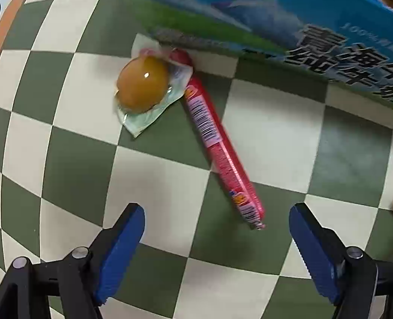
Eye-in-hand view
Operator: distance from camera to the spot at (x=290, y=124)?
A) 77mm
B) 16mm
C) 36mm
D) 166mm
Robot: D
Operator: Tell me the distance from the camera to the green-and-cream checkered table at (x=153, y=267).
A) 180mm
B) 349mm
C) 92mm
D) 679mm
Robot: A
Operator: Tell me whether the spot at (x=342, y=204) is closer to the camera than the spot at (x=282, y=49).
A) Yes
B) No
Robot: B
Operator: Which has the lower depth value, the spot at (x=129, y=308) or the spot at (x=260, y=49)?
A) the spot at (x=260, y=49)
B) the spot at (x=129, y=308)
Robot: A
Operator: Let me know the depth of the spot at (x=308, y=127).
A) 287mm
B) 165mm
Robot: B
